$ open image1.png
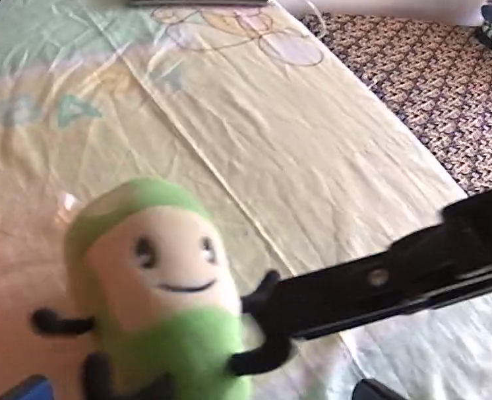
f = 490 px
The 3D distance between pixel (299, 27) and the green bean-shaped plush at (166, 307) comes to 17.1 inches.
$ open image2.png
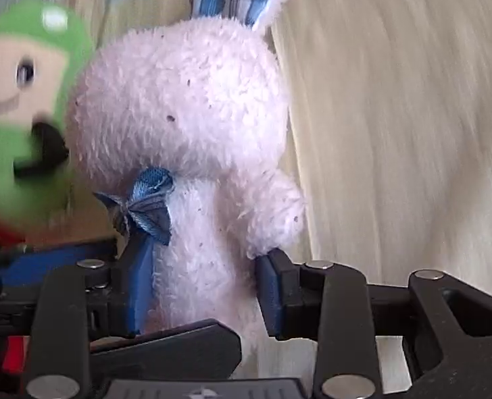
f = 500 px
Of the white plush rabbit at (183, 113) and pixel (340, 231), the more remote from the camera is pixel (340, 231).
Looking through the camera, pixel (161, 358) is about 4.7 inches away.
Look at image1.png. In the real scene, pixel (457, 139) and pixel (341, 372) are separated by 21.6 inches, point to point.
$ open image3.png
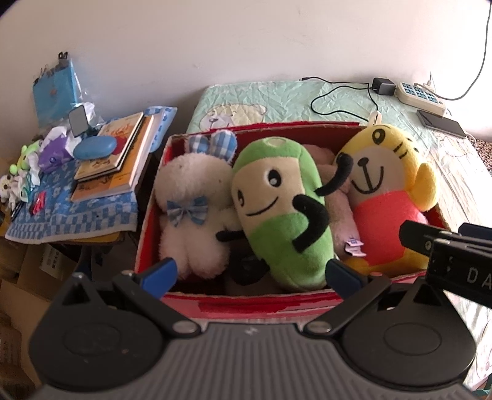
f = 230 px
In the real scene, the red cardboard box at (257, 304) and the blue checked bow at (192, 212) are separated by 3.8 inches, point to point.
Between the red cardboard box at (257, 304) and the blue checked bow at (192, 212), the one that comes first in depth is the red cardboard box.
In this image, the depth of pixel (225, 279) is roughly 7.6 inches.
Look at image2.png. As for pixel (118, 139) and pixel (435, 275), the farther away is pixel (118, 139).
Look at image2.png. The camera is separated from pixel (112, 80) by 5.3 inches.
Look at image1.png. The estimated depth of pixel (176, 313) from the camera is 7.3 inches.
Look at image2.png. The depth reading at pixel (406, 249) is 5.9 inches.
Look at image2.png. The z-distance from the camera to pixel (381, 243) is 6.2 inches.
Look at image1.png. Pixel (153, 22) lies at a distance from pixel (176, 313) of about 14.8 inches.
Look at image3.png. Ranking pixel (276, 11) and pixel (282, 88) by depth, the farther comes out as pixel (282, 88).
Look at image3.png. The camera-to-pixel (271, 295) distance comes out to 6.0 inches.
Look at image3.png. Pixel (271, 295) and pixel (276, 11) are 24.7 inches apart.
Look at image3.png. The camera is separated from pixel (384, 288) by 3.0 inches.
